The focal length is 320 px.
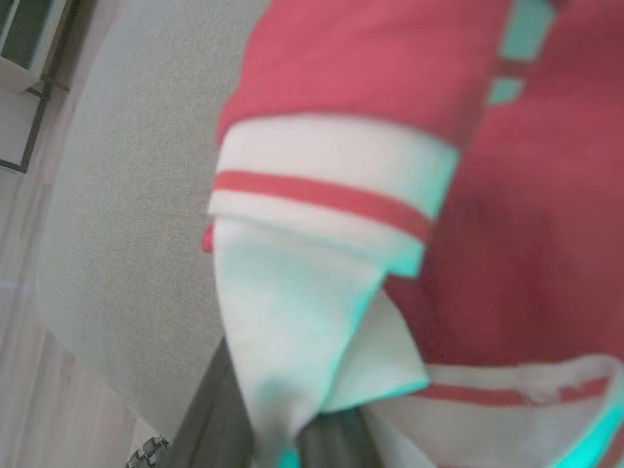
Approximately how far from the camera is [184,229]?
0.766ft

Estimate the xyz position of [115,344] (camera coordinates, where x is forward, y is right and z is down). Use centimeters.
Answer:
(27.9, -18.8, 10.5)

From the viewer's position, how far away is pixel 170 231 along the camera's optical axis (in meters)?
0.245

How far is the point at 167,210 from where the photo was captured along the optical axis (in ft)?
0.825

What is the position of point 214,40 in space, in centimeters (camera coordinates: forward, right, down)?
(26.7, -8.1, -16.0)

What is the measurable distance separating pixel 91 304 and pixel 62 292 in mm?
96

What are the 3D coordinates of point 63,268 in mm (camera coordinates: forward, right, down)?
(369, -317, 42)

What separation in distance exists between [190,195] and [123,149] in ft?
0.484

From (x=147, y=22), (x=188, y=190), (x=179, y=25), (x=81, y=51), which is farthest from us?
(x=81, y=51)

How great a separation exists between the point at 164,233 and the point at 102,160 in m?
0.182

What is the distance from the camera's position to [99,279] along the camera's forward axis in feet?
1.005

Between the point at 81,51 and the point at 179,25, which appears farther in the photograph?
the point at 81,51

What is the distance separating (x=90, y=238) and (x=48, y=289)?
15.6 cm

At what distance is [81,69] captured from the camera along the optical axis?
1626 millimetres

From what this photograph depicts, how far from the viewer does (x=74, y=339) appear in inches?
13.15

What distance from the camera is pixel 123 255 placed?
0.930 ft

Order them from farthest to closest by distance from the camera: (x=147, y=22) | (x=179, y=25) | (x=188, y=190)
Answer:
(x=147, y=22) > (x=179, y=25) > (x=188, y=190)

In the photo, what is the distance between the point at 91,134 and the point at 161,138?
20.4cm

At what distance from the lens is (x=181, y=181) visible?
24.6 cm

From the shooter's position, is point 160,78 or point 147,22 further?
point 147,22

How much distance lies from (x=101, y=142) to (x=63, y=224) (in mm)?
132

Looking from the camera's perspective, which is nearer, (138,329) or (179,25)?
(138,329)

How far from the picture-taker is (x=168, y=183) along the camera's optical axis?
257 millimetres
